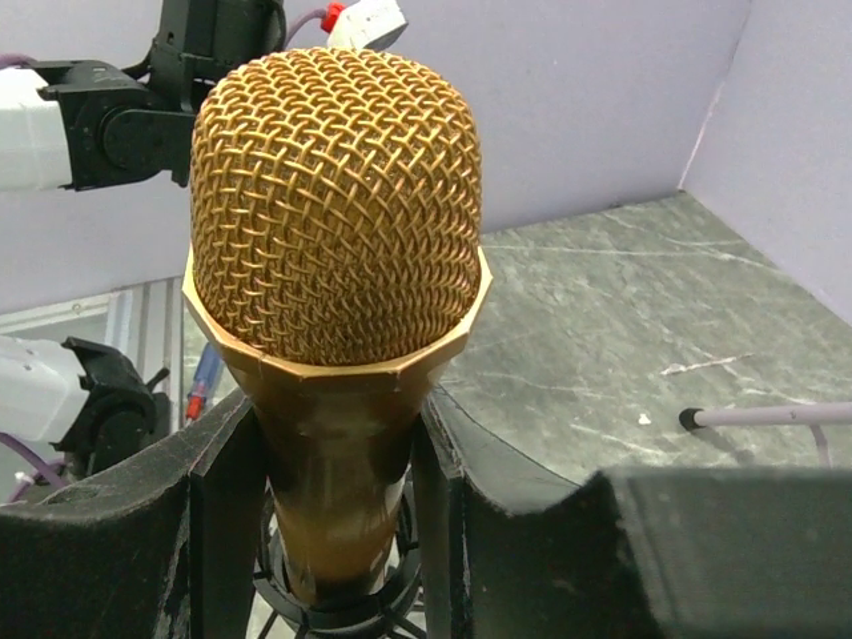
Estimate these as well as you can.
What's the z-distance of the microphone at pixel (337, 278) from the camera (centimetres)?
7.8

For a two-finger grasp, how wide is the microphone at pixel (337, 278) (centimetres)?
4.3

